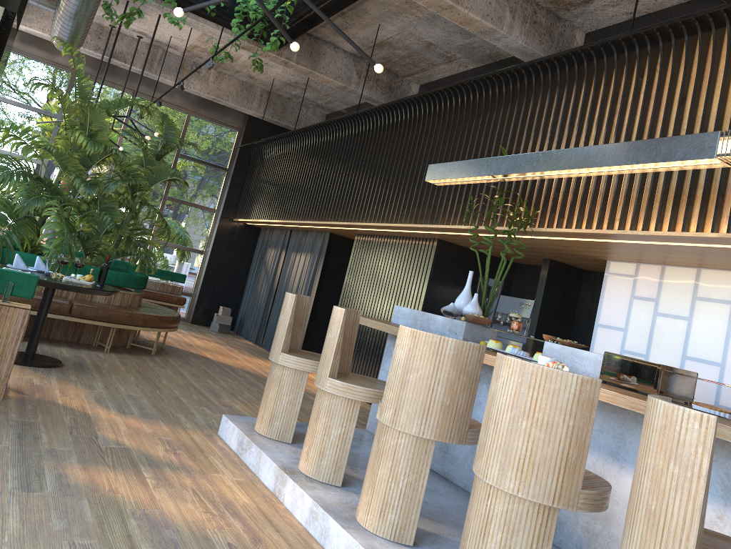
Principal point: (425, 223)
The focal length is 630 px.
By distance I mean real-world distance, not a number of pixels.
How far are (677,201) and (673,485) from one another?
2.65 m

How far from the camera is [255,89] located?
11537 mm

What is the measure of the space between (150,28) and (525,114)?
271 inches

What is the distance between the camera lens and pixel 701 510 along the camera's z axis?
173 centimetres

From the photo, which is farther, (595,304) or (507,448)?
(595,304)

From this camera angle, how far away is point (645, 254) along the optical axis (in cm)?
495

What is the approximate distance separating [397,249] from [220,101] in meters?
5.44

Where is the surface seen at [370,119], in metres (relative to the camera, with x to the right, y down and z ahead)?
(-0.73, -1.35, 8.21)

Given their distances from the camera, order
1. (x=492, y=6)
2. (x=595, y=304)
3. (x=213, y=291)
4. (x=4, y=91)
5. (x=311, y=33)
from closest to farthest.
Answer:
1. (x=492, y=6)
2. (x=595, y=304)
3. (x=311, y=33)
4. (x=4, y=91)
5. (x=213, y=291)

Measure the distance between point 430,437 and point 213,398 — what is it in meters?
3.48

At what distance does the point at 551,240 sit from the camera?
5.38 m

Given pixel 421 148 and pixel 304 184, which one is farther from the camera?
pixel 304 184

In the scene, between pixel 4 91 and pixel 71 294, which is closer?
pixel 71 294

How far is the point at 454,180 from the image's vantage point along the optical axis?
528 centimetres

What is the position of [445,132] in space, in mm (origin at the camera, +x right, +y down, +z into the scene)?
(199, -956, 6659)

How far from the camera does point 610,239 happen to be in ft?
15.3

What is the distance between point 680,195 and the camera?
414cm

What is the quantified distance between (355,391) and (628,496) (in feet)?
5.03

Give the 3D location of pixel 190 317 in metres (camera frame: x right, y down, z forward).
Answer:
(-4.33, 1.73, 11.68)

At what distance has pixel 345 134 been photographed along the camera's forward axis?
880 cm

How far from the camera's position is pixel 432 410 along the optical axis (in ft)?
9.80

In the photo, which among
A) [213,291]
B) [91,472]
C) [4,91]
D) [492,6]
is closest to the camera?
[91,472]

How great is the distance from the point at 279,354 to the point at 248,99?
8.11 m
